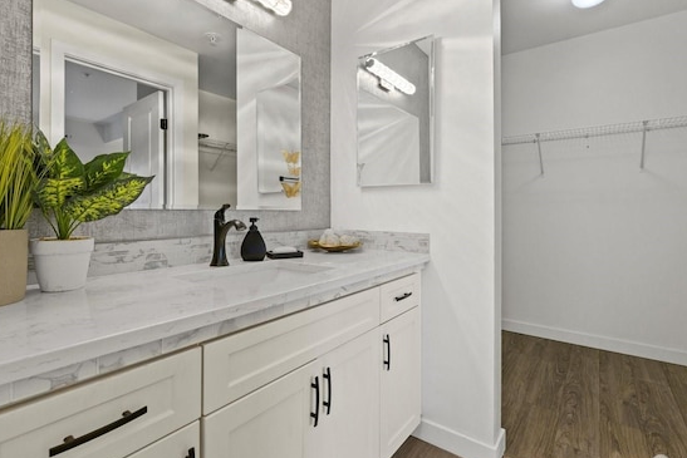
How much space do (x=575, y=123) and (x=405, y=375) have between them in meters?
2.66

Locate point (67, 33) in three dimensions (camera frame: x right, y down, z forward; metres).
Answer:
(-0.86, -0.61, 1.09)

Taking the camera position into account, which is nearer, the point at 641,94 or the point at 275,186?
the point at 275,186

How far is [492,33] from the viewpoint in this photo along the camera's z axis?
153 centimetres

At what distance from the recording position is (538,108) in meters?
3.11

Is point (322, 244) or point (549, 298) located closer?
point (322, 244)

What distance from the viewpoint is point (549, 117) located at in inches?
120

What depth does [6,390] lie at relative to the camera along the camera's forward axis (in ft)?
1.70

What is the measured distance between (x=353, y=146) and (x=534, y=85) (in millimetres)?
2160

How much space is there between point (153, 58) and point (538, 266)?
324cm

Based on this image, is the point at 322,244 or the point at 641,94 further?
the point at 641,94

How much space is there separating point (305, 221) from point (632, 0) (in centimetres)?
274

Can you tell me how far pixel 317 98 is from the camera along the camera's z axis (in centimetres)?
204

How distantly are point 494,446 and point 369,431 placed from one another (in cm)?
65

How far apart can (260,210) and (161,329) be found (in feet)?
3.59

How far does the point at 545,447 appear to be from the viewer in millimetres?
1681

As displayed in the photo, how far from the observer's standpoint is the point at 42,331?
0.62 meters

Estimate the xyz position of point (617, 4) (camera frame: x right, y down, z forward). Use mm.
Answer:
(1944, -1599, 2434)

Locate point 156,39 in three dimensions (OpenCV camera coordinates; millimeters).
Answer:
(-701, -713, 1311)

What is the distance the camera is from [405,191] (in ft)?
6.04

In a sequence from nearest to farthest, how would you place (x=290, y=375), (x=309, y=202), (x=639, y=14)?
(x=290, y=375), (x=309, y=202), (x=639, y=14)

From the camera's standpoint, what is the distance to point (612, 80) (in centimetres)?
276

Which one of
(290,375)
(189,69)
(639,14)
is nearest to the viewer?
(290,375)
